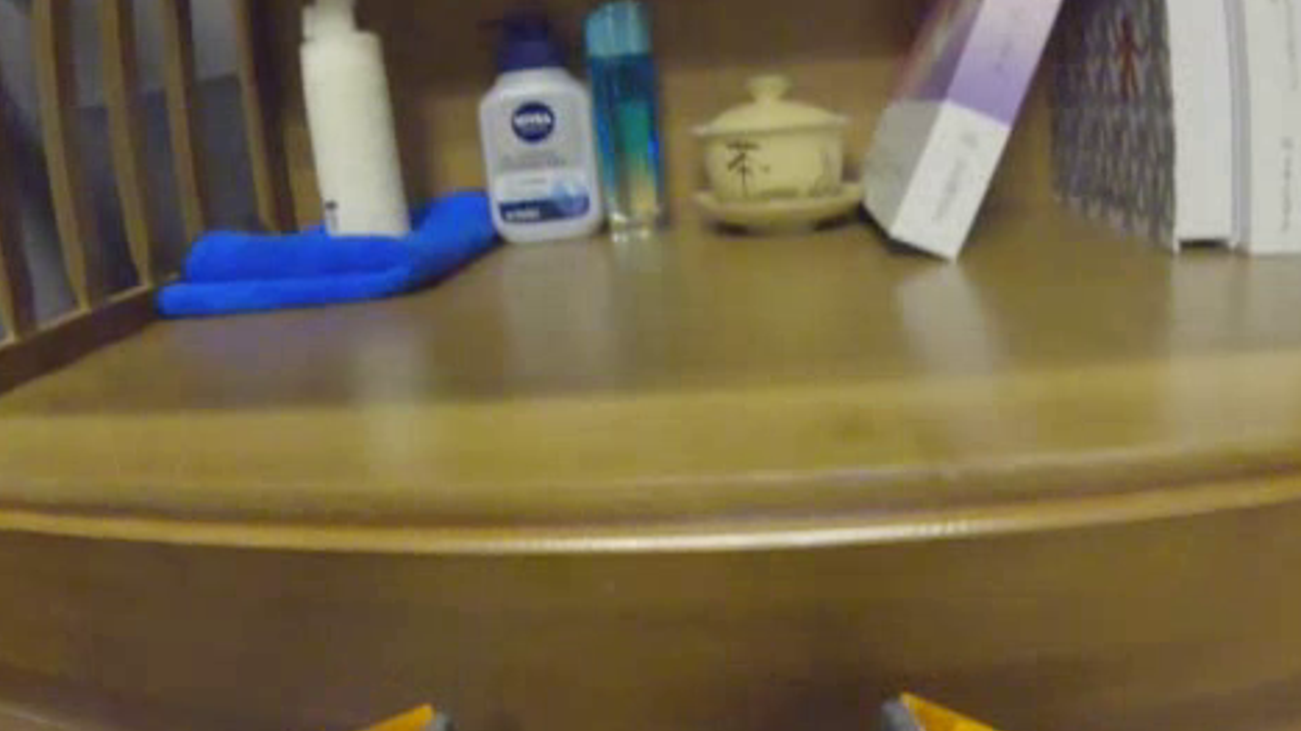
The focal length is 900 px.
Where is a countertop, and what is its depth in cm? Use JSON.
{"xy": [749, 393], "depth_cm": 21.4}
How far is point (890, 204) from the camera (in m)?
0.359
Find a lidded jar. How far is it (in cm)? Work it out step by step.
Position in the image: (774, 154)
Edge pixels: (701, 152), (846, 152)
Apparent size = 846 - 701 = 145 px
Actual size ≈ 6.9 cm
Depth = focal length * actual size / apparent size = 900 * 6.9 / 145 = 42.8 cm
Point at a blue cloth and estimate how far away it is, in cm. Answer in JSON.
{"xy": [326, 265], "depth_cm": 37.9}
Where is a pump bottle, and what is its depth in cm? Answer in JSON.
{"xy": [351, 101], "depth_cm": 42.7}
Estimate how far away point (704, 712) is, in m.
0.171
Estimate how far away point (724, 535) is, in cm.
16.1
